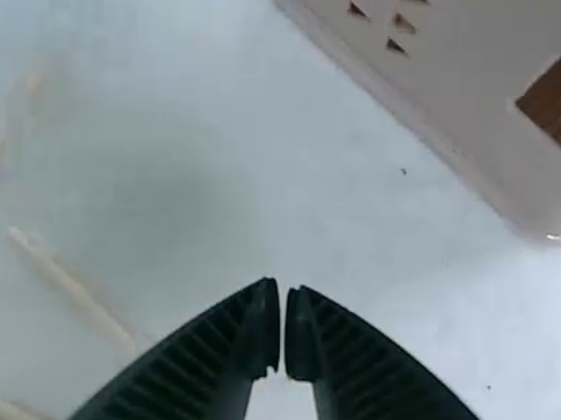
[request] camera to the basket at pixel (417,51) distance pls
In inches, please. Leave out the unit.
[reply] 6.7
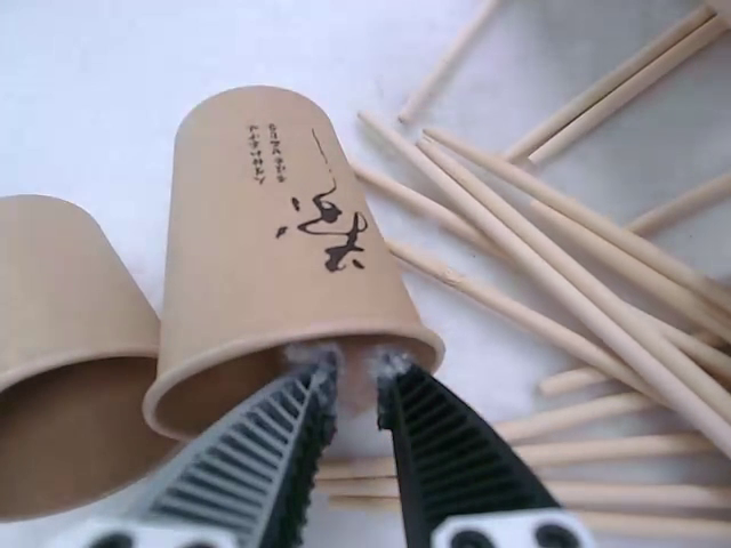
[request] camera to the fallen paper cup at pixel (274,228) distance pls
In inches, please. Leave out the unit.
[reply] 4.4
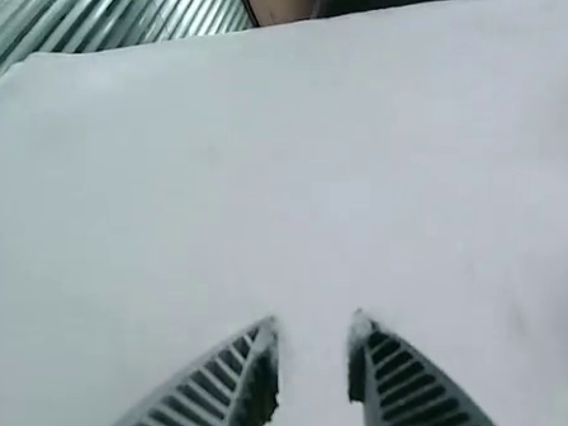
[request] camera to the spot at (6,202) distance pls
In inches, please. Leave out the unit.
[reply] 15.0
